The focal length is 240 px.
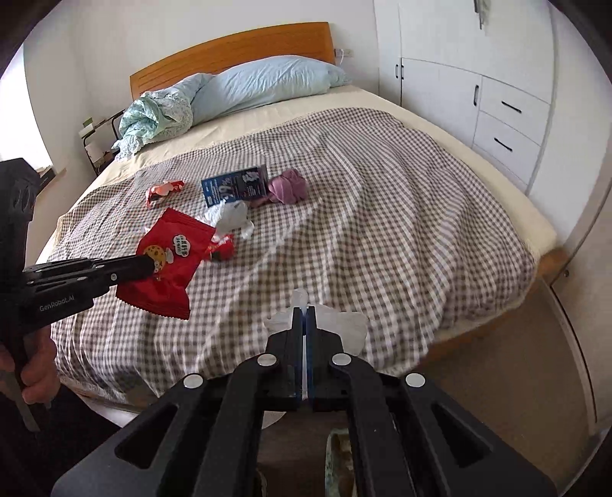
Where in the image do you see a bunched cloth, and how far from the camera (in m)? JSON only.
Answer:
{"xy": [153, 118], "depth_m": 0.865}

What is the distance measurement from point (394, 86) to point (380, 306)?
6.545 feet

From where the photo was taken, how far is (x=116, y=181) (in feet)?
2.537

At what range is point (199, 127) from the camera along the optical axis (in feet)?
3.531

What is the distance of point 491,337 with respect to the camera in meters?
0.602

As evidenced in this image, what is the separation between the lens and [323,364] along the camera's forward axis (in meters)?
0.083

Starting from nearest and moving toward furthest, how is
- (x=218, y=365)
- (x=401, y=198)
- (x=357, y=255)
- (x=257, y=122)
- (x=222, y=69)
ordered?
1. (x=218, y=365)
2. (x=357, y=255)
3. (x=401, y=198)
4. (x=257, y=122)
5. (x=222, y=69)

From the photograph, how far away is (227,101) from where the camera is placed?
1068 mm

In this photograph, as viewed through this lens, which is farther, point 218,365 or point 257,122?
point 257,122

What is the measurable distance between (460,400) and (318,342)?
0.742 metres

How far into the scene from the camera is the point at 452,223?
0.333 metres

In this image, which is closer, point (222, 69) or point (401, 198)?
point (401, 198)

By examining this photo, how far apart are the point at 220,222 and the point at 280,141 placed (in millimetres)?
415

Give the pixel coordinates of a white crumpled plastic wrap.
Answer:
(340, 325)

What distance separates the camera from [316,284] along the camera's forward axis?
31.3 cm

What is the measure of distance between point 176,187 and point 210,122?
79.9 cm

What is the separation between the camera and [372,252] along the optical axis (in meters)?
0.339

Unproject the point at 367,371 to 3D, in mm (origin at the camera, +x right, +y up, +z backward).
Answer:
(22, -41, -73)

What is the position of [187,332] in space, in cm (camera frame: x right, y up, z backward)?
(-15.9, -10.7, -28.1)
